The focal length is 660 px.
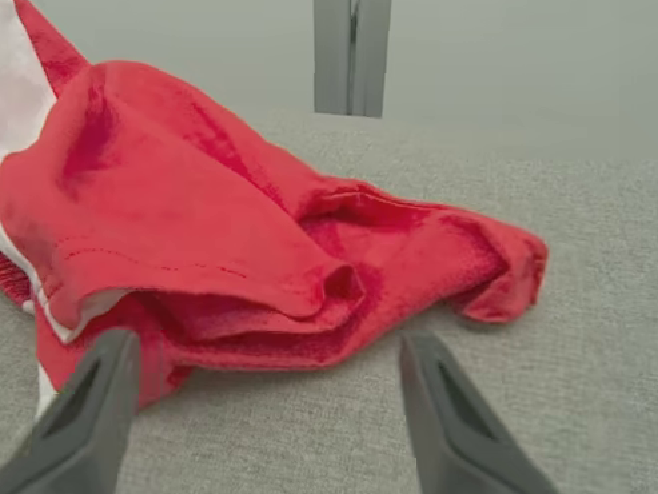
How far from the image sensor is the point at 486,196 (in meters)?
0.33

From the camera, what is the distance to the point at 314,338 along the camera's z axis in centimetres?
21.6

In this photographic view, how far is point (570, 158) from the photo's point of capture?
372mm

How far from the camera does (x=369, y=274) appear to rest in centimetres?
23.0

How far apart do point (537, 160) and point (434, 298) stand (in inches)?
6.67

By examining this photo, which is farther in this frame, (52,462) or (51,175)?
(51,175)

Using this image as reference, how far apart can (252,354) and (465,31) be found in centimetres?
55.3

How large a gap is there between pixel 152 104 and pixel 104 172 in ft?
0.20

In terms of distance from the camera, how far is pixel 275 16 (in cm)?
69.7

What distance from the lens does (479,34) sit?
2.215 ft

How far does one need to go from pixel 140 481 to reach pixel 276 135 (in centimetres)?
24.7

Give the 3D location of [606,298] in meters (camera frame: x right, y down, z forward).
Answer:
(0.104, 0.020, 0.262)

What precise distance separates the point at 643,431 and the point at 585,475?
1.11 inches

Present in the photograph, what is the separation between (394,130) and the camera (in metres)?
0.41

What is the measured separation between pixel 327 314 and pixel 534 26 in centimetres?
53.7

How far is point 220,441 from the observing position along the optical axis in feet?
0.65

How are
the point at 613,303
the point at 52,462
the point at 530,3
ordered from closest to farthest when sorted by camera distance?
1. the point at 52,462
2. the point at 613,303
3. the point at 530,3

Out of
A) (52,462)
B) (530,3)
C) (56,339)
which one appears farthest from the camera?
(530,3)

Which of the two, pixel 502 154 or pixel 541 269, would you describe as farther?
pixel 502 154

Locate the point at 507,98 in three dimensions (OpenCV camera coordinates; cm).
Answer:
(17.7, -14.8, 70.4)

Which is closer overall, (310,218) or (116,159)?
(116,159)

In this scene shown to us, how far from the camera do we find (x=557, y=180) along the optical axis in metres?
0.35

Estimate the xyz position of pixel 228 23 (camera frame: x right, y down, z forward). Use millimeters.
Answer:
(-107, -236, 708)
